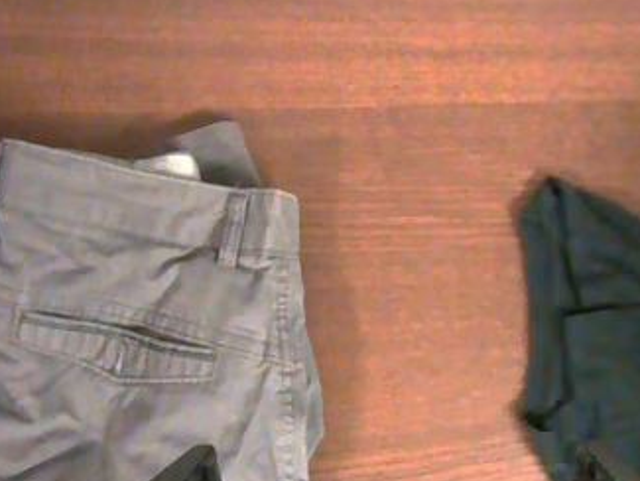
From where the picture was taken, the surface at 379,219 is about 44.7 centimetres away.
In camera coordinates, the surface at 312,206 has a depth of 45.1 centimetres.
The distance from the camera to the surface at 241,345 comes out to 37.8 centimetres.
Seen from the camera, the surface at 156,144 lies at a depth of 46.4 centimetres.
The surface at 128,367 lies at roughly 39.5 centimetres from the camera.
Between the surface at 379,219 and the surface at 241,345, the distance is 13.4 centimetres.
